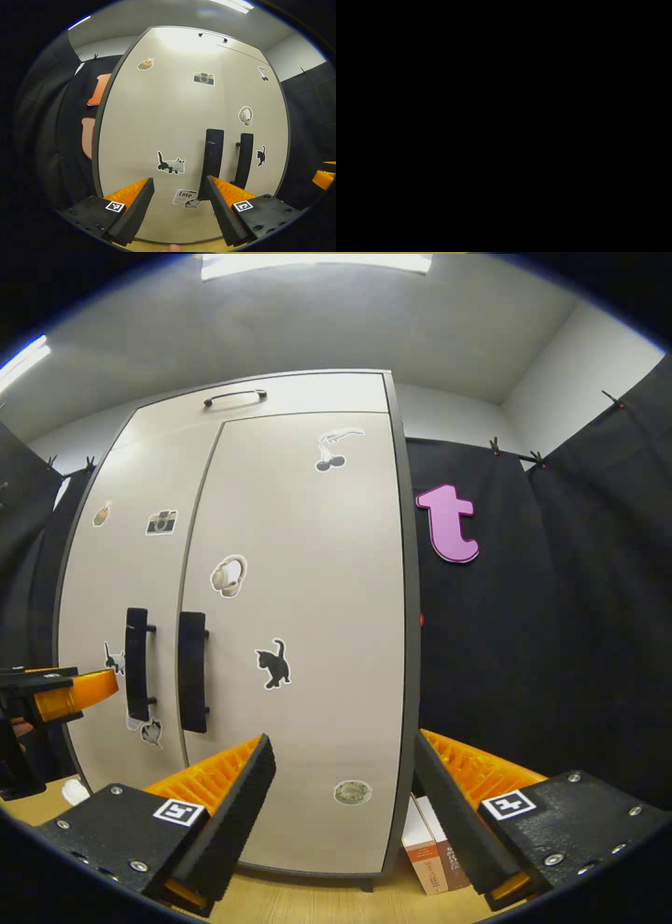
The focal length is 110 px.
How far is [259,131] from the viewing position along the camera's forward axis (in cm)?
20.5

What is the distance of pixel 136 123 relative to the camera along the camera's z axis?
0.687ft

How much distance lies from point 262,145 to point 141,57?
1.337 feet

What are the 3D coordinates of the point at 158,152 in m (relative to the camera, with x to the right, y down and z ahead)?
(-0.018, 0.055, 0.197)

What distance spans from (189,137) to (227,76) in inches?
8.06

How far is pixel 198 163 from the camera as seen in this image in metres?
0.191

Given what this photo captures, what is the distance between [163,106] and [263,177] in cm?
31.3

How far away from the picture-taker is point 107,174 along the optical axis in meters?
0.188

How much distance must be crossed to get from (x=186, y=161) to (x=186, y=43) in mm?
389

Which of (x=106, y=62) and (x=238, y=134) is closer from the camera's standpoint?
(x=238, y=134)

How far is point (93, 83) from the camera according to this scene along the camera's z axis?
30.60 inches

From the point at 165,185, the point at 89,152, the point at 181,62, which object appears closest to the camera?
the point at 165,185

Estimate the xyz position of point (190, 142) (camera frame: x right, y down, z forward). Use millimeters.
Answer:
(42, 35, 200)

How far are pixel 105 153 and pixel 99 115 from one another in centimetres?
9.3

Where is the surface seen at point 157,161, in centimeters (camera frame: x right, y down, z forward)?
(-2.0, 7.4, 19.3)

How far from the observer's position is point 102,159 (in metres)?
0.194

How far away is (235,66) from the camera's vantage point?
245mm

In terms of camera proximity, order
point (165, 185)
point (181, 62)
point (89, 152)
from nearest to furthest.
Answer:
point (165, 185)
point (181, 62)
point (89, 152)

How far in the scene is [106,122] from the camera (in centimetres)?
21.0

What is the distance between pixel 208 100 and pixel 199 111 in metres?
0.037

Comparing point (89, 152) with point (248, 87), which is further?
point (89, 152)

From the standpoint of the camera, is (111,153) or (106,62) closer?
(111,153)

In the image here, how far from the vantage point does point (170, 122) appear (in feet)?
0.685
